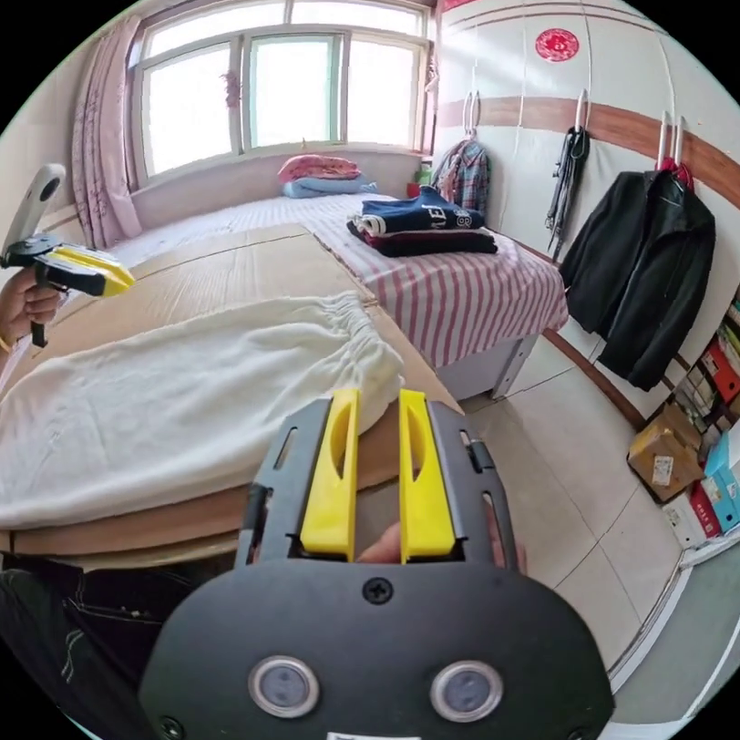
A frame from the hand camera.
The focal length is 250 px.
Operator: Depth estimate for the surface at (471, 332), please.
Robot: 0.90m.
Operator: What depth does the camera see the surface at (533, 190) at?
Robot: 1.61m.
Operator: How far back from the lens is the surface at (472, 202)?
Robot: 2.07m.
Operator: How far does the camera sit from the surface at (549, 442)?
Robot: 1.25m.
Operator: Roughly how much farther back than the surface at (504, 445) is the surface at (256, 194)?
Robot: 1.18m.
